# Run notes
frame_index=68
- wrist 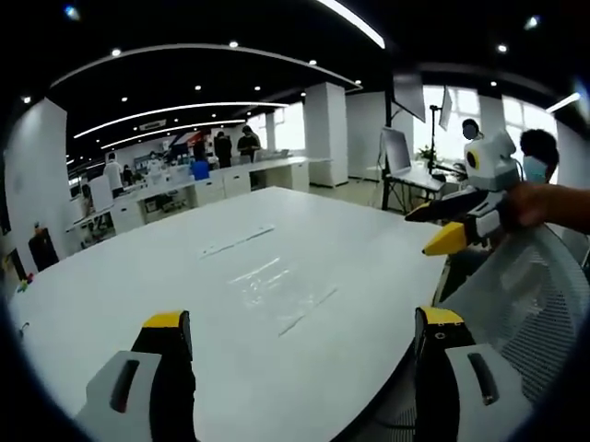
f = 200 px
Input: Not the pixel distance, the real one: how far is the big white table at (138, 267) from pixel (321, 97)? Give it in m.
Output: ~4.83 m
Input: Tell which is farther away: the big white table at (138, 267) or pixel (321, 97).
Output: Pixel (321, 97) is the farther one.
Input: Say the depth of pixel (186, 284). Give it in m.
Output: It's roughly 0.44 m from the lens.
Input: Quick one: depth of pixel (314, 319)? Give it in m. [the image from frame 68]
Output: Its depth is about 0.34 m.
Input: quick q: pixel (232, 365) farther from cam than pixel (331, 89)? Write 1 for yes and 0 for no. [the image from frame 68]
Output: 0
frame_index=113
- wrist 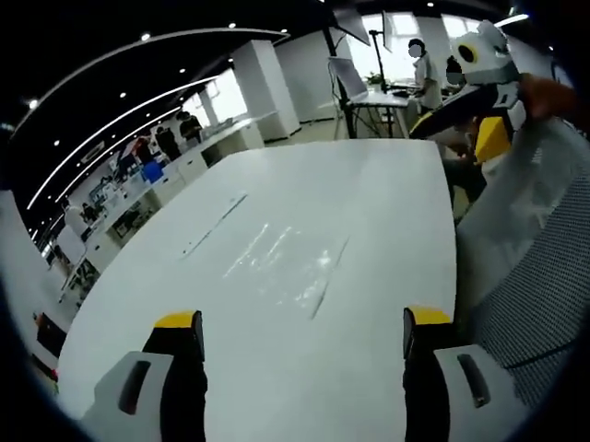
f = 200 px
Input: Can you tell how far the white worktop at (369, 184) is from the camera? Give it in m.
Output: About 0.47 m from the camera.
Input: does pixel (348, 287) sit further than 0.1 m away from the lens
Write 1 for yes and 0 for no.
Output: 1
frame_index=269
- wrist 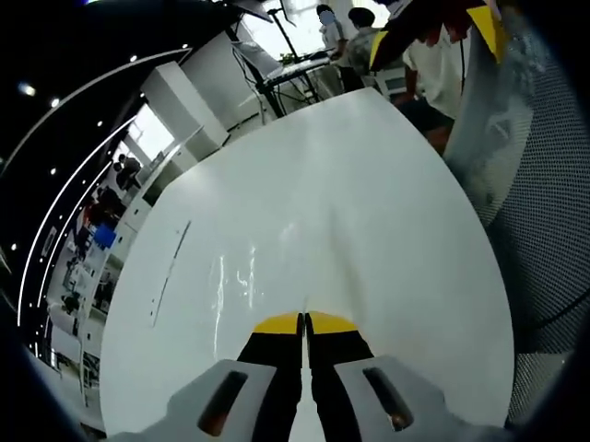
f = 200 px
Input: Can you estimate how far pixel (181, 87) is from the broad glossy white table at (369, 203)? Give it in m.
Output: approx 4.74 m
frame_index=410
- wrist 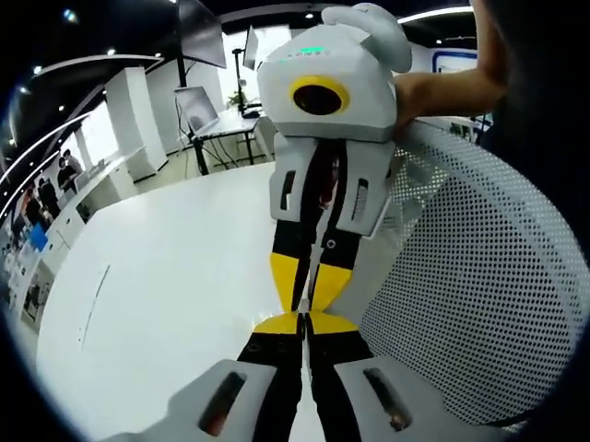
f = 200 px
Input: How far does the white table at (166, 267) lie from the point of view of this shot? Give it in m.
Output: Approximately 0.35 m.
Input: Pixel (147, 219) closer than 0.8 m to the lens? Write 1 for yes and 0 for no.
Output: 1
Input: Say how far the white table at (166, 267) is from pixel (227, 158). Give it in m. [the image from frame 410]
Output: Best guess: 2.81 m.
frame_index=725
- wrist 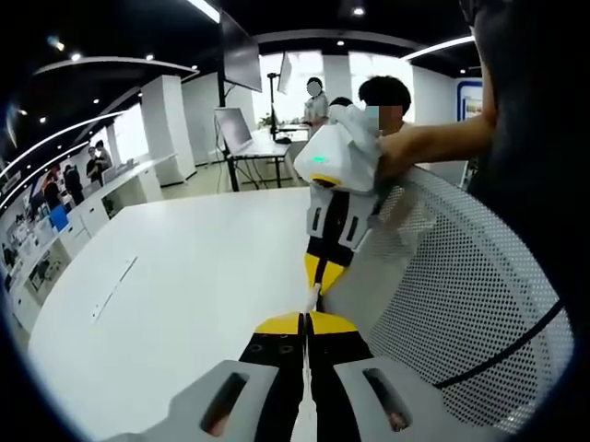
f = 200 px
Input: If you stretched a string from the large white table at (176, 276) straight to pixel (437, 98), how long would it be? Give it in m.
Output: approx 4.88 m
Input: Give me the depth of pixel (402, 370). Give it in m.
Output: Pixel (402, 370) sits about 0.04 m away.
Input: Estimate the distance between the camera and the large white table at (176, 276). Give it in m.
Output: Looks like 0.41 m.
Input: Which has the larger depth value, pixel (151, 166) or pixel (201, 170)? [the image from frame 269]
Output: The farther one is pixel (151, 166).
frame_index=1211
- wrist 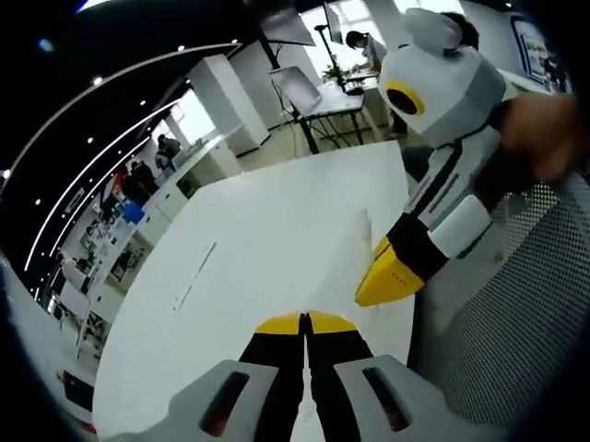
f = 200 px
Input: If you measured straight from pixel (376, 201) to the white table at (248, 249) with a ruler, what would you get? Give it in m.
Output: Around 0.36 m, point to point.
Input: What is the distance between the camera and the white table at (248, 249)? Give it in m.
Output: Roughly 0.52 m.
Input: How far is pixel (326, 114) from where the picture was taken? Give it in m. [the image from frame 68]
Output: Roughly 4.08 m.
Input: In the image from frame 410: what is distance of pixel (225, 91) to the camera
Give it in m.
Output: It's roughly 3.12 m from the lens.
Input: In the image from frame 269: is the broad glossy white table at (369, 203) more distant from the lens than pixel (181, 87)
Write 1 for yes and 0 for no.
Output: 0
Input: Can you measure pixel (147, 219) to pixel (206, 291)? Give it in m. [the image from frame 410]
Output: The distance is about 0.43 m.
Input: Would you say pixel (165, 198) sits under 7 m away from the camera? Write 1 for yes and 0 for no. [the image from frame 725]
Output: 1
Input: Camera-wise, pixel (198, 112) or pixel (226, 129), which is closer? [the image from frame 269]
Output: I'd say pixel (198, 112).
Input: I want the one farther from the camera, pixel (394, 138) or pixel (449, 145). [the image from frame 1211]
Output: That's pixel (394, 138).
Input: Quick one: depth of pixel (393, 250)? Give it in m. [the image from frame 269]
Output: Roughly 0.20 m from the viewpoint.
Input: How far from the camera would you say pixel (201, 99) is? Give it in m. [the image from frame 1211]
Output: Close to 3.53 m.
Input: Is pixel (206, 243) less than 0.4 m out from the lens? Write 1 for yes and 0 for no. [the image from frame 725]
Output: 0
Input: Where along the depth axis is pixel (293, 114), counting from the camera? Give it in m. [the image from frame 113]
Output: I'd say 4.26 m.
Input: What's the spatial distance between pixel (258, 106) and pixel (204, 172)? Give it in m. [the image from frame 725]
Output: Best guess: 2.02 m.
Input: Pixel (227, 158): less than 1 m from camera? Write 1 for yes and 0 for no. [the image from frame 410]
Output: 0
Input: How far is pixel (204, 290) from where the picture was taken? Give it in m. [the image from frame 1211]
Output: It's roughly 0.47 m from the lens.
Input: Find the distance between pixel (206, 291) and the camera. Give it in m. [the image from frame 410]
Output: 0.31 m, roughly.
